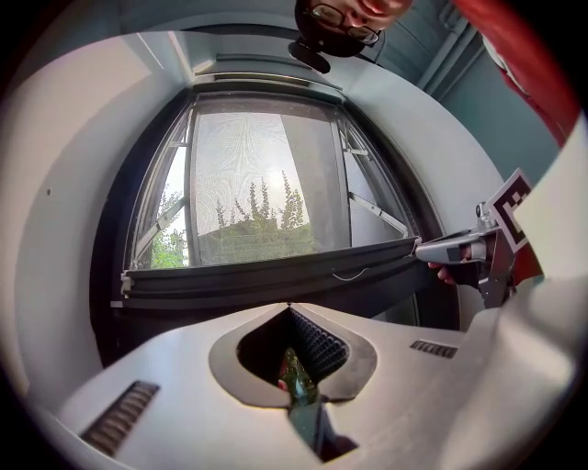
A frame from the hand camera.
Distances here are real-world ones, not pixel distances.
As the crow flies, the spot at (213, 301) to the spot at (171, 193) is 0.386 metres.
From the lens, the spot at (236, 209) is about 0.501 metres away.
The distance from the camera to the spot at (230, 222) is 0.498 metres.
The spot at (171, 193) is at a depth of 0.336 metres.
